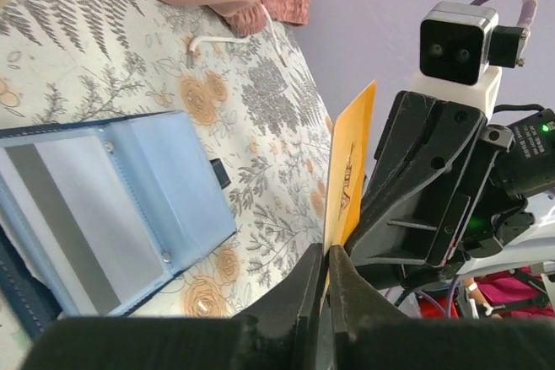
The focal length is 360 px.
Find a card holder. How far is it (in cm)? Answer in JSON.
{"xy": [105, 190], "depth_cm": 19.0}
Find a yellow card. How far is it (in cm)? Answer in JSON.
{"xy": [351, 133], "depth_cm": 13.3}
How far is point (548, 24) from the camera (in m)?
0.593
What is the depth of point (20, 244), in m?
0.149
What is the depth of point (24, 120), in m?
0.173
